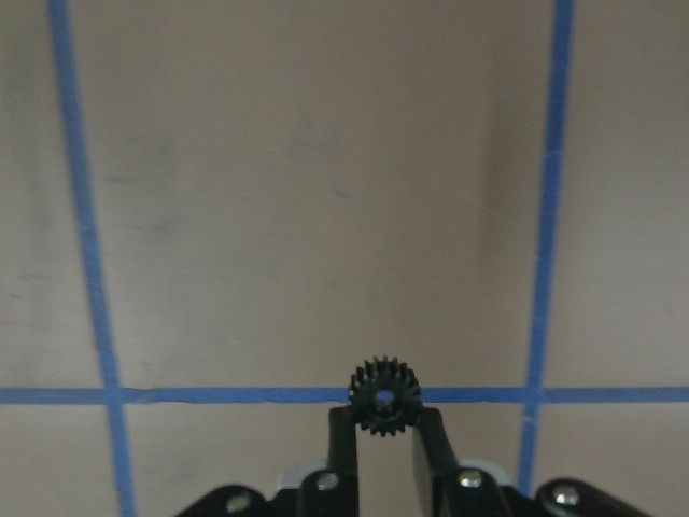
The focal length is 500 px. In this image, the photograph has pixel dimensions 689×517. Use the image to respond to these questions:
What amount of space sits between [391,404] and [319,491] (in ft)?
0.143

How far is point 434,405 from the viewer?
28.8 cm

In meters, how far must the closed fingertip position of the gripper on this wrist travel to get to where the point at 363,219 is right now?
0.127

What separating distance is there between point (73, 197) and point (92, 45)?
74mm

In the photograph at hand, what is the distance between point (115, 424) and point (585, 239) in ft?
0.918

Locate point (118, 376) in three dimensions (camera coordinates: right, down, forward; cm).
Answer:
(-12.7, 6.6, 27.8)

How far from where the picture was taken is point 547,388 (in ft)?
0.941

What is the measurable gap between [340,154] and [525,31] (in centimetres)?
10.6

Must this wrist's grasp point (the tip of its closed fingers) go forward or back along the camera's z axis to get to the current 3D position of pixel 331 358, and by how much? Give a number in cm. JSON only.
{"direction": "forward", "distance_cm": 11.9}

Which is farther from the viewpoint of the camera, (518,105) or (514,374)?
(514,374)

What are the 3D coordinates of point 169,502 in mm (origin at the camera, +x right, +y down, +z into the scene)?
(-106, 146, 299)

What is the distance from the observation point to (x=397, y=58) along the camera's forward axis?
241 millimetres

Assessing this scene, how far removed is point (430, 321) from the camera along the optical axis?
27.5 centimetres

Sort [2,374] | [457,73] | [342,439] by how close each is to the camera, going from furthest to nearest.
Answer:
[2,374], [457,73], [342,439]

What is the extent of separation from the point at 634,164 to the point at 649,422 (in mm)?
153

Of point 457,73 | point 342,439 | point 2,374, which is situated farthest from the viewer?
point 2,374

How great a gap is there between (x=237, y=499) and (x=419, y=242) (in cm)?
18.0

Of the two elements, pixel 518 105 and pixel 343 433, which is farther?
pixel 518 105

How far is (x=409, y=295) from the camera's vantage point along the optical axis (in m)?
0.271

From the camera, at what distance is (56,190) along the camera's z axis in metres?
0.252

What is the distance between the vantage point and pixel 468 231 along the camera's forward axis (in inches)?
10.34

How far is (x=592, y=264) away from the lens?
0.269m

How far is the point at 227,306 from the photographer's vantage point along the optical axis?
0.270 metres

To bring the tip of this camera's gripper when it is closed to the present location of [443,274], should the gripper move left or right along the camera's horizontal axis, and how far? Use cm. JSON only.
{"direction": "right", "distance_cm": 4.0}

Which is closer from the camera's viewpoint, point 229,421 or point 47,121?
point 47,121

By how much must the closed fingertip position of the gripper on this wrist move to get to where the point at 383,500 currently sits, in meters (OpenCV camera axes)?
(0.011, 0.089, 0.143)

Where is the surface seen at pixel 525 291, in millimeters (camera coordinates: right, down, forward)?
(97, 18, 272)
